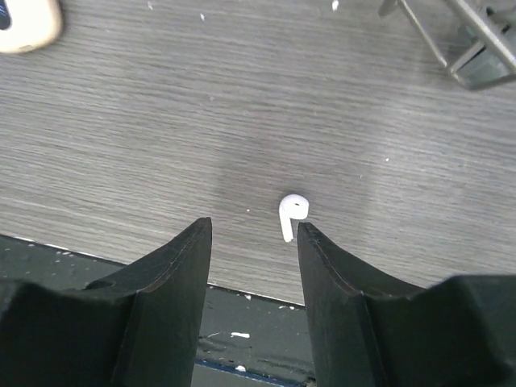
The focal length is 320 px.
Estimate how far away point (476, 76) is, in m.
0.149
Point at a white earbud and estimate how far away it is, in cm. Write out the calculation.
Location: (294, 205)
Opposite edges: (280, 218), (305, 218)
Span in pixels = 305 - 280 = 25 px
Actual span ≈ 1.6 cm
Depth = focal length * actual span / span in pixels = 320 * 1.6 / 25 = 20.5 cm
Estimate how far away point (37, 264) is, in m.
0.233
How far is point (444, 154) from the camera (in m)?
0.187
